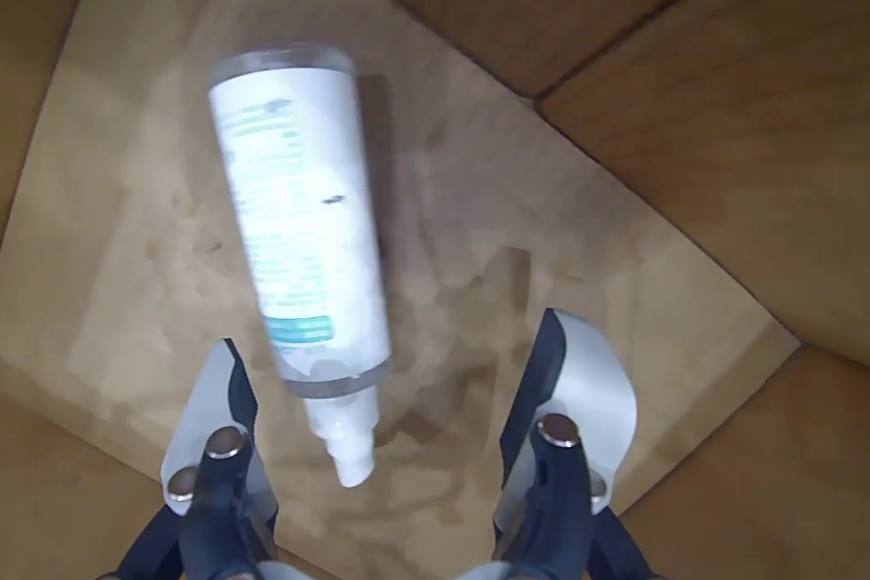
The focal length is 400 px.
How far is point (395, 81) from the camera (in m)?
0.131
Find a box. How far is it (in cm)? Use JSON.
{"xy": [713, 2], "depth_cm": 5.3}
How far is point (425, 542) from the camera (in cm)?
19.3
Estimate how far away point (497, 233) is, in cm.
14.5
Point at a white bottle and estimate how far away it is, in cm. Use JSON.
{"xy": [298, 208], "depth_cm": 9.9}
